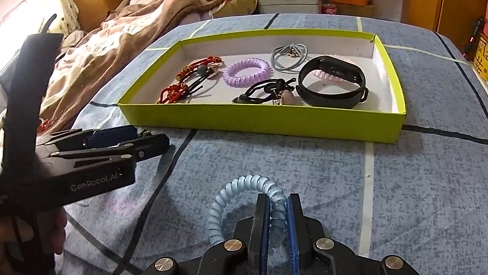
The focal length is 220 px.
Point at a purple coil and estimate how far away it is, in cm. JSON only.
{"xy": [238, 82], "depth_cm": 22.9}
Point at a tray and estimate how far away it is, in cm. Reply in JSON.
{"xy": [377, 119], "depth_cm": 14.8}
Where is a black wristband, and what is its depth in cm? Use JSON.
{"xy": [330, 65], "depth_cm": 20.2}
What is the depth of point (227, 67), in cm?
24.7
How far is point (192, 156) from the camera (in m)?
0.178
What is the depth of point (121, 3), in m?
1.472
